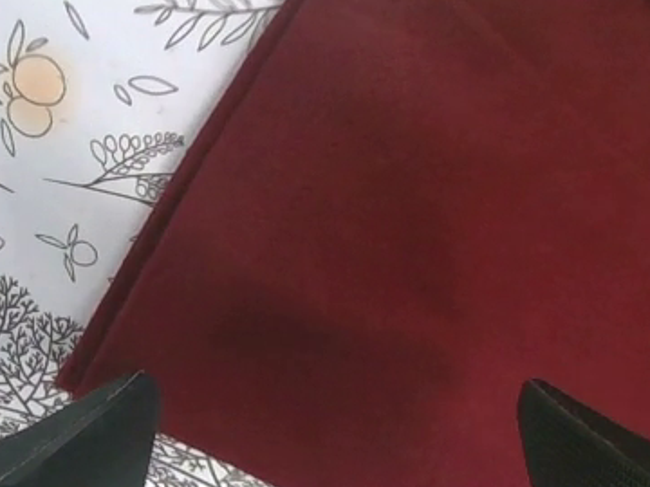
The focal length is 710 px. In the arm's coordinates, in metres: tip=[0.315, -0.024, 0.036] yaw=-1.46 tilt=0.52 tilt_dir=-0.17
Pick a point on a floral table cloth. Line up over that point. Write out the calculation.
Floral table cloth: at (9, 44)
Going straight down, the gripper lands at: (318, 350)
Offset right in the image ≈ -0.060 m
Offset up in the image ≈ 0.069 m
Image right, in the arm's axes = (cos(yaw), sin(yaw)) = (cos(-1.46), sin(-1.46)) = (0.111, -0.994)
Image up, in the arm's axes = (-sin(yaw), cos(yaw)) = (0.994, 0.111)
Move = offset right × image right + offset up × image up = -0.060 × (0.111, -0.994) + 0.069 × (0.994, 0.111) = (0.062, 0.067) m
Goal = tip + move = (0.315, -0.024) + (0.062, 0.067) = (0.377, 0.043) m
Distance to move = √(0.062² + 0.067²) = 0.091 m
Lined up to begin with (within 0.02 m)? 0.091 ≥ 0.02, so no
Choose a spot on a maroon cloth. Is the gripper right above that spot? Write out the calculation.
Maroon cloth: at (582, 130)
Going straight down, the gripper lands at: (318, 350)
Offset right in the image ≈ 0.058 m
Offset up in the image ≈ 0.052 m
Image right, in the arm's axes = (cos(yaw), sin(yaw)) = (cos(-1.46), sin(-1.46)) = (0.111, -0.994)
Image up, in the arm's axes = (-sin(yaw), cos(yaw)) = (0.994, 0.111)
Move = offset right × image right + offset up × image up = 0.058 × (0.111, -0.994) + 0.052 × (0.994, 0.111) = (0.058, -0.052) m
Goal = tip + move = (0.315, -0.024) + (0.058, -0.052) = (0.373, -0.076) m
Distance to move = √(0.058² + (-0.052)²) = 0.078 m
Lined up (within 0.02 m)? 0.078 ≥ 0.02, so no
